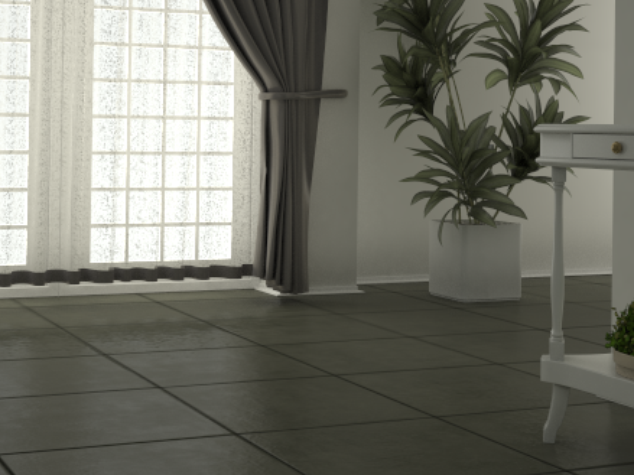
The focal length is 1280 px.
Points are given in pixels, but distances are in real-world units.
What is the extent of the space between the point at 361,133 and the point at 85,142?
5.12ft

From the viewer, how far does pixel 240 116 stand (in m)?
5.77

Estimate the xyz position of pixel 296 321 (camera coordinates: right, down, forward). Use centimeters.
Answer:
(-8, 34, 524)

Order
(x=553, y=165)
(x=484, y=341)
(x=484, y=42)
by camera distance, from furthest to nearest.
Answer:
(x=484, y=42), (x=484, y=341), (x=553, y=165)

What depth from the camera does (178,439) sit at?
3.24 meters

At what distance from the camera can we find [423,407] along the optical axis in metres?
3.68

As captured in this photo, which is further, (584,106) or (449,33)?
(584,106)

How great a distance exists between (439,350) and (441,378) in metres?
0.54

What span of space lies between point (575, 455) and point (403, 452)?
1.37 feet

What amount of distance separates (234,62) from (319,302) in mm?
1155

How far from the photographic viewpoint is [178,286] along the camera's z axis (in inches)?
239

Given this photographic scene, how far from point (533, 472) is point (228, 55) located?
3.23 m

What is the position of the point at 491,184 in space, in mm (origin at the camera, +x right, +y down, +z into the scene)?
(788, -245, 5809)

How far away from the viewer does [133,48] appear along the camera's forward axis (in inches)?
219

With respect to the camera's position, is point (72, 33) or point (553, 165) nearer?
point (553, 165)

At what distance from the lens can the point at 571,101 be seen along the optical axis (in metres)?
7.04

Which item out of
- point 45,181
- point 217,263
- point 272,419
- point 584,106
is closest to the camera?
point 272,419

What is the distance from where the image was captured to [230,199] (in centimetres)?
581

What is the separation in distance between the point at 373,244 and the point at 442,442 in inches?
131

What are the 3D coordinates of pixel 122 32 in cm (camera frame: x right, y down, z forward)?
(-85, -90, 550)

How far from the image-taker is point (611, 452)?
3.23m

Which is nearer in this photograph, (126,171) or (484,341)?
(484,341)

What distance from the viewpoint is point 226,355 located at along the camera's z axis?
14.5ft
